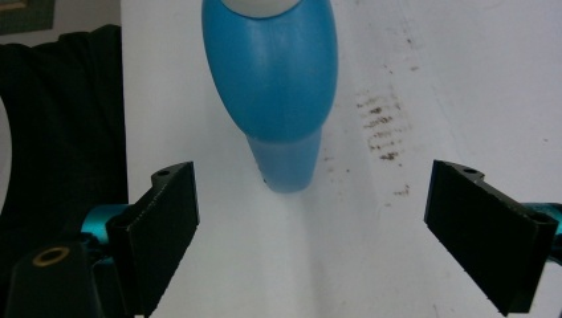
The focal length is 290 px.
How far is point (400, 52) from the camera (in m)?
0.287
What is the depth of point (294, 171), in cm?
18.1
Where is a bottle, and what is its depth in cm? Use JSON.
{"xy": [268, 36], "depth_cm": 9.8}
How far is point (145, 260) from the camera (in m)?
0.067
